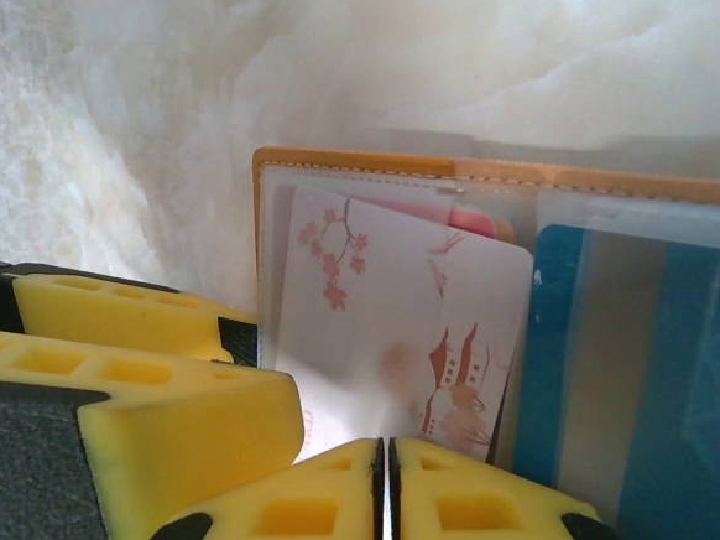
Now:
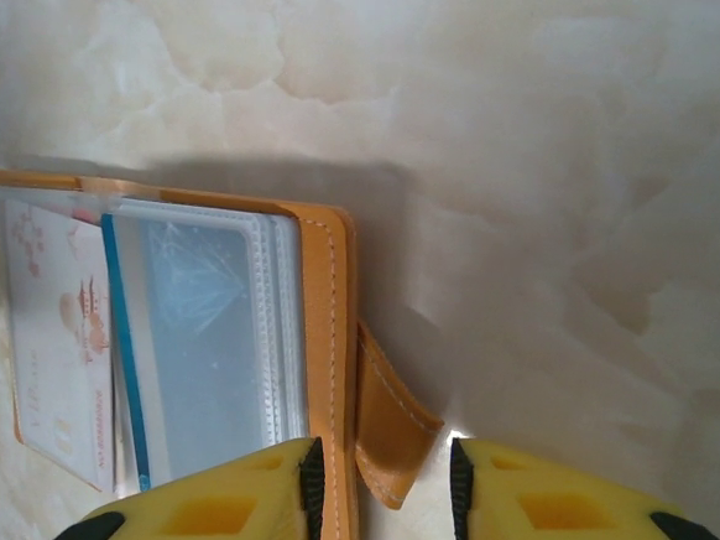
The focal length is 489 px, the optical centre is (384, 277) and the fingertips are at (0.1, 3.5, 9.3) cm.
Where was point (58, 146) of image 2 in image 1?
[392, 114]
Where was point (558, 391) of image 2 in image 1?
out of view
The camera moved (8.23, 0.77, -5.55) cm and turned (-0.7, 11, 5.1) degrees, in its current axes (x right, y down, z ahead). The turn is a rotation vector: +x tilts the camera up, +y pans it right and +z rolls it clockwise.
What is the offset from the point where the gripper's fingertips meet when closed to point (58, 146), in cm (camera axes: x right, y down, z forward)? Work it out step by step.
Match in image 1: (392, 114)
Lens distortion: small
Corrected for the turn = (392, 114) rotated by (0.7, -11, -5.1) degrees = (282, 108)
Parallax in x = 282 - 58 = 224 px
Pixels from centre = 282 - 384 = -102 px
Depth = (focal length * move right - pixels from centre * move ahead) / parallax = (489 * 8.23 - (-102) * (-5.55)) / 224 = (4024.47 - 566.1) / 224 = 3458.37 / 224 = 15.4 cm
Right of the camera: about -10.4 cm
Down from the camera: about -4.2 cm
Offset = (right, down, depth) - fingertips = (-10.4, -4.2, 15.4) - (0.1, 3.5, 9.3) = (-10.5, -7.7, 6.1) cm
Would closing now pinch that exact spot? no
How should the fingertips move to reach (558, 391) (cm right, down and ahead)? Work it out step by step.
Match in image 1: out of view, so can't triangulate
Estimated depth: about 8.8 cm
Right of the camera = (x - centre x) * depth / focal length = (558 - 384) * 8.8 / 489 = 3.1 cm
Down from the camera = (y - centre y) * depth / focal length = (391 - 277) * 8.8 / 489 = 2.1 cm
Offset = (right, down, depth) - fingertips = (3.1, 2.1, 8.8) - (0.1, 3.5, 9.3) = (3.0, -1.4, -0.5) cm
Would closing now pinch that exact spot? maybe
